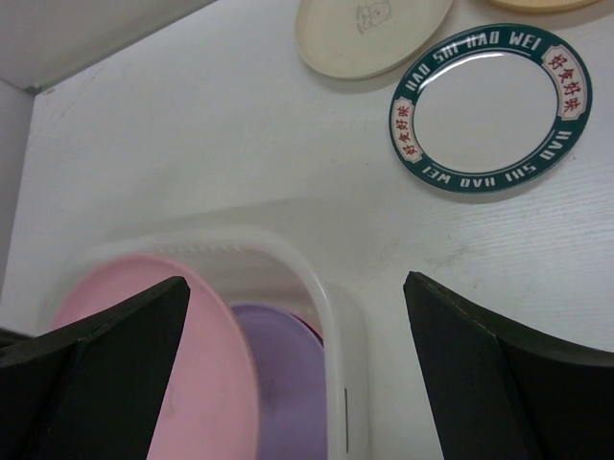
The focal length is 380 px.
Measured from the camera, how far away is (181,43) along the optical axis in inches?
24.53

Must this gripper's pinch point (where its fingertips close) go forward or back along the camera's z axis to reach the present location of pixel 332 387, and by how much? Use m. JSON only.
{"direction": "forward", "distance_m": 0.098}

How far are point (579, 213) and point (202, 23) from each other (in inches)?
23.26

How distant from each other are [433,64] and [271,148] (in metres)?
0.21

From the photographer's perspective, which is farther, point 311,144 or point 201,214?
point 201,214

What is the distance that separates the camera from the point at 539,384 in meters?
0.06

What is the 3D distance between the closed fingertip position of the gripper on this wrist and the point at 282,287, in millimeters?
288

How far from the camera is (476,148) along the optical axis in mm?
373

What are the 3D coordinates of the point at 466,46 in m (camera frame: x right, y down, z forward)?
(0.165, -0.195, 0.394)

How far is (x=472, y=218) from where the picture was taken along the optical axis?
14.37 inches

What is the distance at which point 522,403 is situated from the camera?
2.67 inches

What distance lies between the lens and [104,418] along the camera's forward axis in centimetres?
8.9

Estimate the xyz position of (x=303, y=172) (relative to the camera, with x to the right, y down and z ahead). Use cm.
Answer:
(-0.6, -7.4, 46.1)

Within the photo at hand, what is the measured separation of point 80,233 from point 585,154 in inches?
27.68

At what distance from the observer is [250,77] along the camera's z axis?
53.5cm

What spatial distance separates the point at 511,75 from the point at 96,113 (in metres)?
0.68

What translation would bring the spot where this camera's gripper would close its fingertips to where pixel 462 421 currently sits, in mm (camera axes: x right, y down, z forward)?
(44, 28, -54)

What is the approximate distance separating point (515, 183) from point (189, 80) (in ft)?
1.61

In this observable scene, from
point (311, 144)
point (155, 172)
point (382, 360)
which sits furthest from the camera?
point (155, 172)

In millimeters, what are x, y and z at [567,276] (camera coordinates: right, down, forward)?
(221, 37, 321)

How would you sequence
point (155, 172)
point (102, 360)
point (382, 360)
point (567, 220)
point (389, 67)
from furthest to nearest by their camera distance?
point (155, 172) → point (389, 67) → point (382, 360) → point (567, 220) → point (102, 360)

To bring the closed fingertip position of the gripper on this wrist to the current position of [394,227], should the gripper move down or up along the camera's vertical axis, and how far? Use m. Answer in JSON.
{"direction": "up", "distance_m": 0.025}

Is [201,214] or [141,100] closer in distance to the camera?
[201,214]

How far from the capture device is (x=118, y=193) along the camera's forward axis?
0.61 meters

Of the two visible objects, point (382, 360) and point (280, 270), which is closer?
point (280, 270)

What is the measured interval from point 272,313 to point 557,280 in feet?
0.88

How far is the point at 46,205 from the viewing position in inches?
27.49
